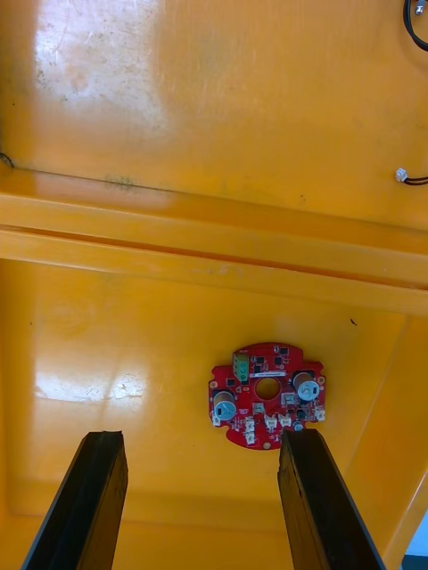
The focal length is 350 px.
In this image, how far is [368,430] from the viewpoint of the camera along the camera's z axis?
11.60 inches

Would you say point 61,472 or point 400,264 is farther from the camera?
point 61,472

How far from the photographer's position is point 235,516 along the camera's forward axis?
331 millimetres

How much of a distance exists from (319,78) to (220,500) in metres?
0.351

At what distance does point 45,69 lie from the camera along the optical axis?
0.658ft

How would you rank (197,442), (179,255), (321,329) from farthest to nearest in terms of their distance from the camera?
(197,442) > (321,329) > (179,255)

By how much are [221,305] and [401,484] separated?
18.5cm

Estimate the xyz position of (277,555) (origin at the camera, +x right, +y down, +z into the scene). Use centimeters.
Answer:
(6.8, 26.2, 32.5)

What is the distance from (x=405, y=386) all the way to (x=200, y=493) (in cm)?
20.3

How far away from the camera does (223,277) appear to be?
0.180 metres

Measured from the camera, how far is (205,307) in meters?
0.255

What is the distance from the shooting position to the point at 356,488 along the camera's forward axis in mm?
305

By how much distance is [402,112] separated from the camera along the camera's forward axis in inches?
8.38

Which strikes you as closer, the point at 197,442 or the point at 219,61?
the point at 219,61

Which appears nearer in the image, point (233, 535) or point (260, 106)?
point (260, 106)

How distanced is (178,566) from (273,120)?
37.7cm

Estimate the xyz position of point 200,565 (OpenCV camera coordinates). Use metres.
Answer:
(-0.005, 0.263, 0.315)

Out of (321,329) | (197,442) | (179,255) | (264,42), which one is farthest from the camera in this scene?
(197,442)

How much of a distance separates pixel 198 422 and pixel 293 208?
0.188 metres

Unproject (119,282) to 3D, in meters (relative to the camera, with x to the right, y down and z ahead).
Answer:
(-0.060, 0.004, 0.246)

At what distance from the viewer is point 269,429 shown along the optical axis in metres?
0.276

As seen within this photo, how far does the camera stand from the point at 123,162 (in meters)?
0.219

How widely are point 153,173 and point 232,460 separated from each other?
0.815ft
